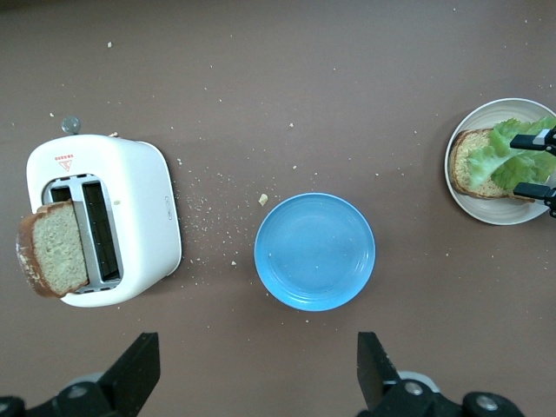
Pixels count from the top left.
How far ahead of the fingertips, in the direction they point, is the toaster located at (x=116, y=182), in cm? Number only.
25.8
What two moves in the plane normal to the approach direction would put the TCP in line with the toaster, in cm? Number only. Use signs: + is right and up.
-19.3, +7.7
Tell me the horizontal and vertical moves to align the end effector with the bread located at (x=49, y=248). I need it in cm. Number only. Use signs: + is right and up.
-25.0, +0.4
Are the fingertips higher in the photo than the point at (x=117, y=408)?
yes
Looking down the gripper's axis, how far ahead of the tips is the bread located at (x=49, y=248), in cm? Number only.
21.1
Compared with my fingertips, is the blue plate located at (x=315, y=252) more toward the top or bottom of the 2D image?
top
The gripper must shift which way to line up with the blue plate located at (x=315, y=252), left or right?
right
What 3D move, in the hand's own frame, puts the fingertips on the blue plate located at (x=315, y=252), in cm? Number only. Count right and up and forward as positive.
+6.9, -4.1, +40.4
